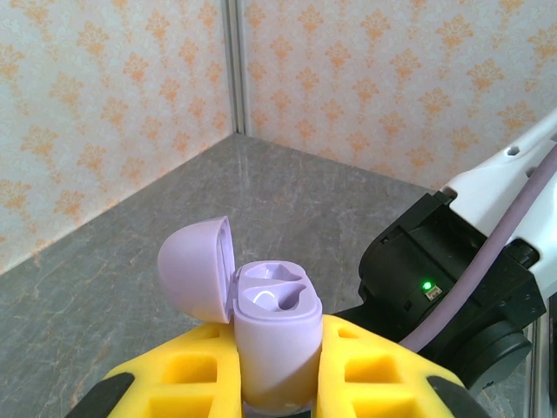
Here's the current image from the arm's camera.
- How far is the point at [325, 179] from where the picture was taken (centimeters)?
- The camera sees the point at [325, 179] at a depth of 74.0 cm.
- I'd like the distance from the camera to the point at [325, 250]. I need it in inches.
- The range from the camera to the point at [325, 250] is 22.5 in.
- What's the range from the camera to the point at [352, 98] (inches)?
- The depth of the point at [352, 98] is 29.8 in.
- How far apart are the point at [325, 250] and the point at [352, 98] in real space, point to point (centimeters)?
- A string stretched from the point at [325, 250] to the point at [352, 98] would measure 37.5 cm.
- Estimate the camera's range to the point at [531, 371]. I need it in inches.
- From where the picture was taken, the point at [531, 371] is about 16.0 in away.
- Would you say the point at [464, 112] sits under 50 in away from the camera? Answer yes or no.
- Yes.
